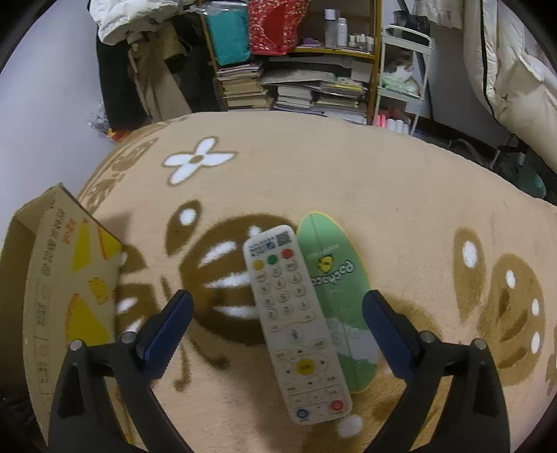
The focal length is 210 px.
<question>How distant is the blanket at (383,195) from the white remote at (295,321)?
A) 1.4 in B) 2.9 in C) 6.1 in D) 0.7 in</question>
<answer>C)</answer>
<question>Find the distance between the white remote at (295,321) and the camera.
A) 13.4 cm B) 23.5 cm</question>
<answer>A)</answer>
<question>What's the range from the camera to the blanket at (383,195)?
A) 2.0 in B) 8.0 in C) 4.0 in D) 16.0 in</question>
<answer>B)</answer>
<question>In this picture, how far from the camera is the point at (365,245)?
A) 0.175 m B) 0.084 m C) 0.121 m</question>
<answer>A)</answer>
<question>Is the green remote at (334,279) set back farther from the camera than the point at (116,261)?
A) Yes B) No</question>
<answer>B)</answer>
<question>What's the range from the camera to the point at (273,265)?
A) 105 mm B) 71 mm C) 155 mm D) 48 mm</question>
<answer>C)</answer>
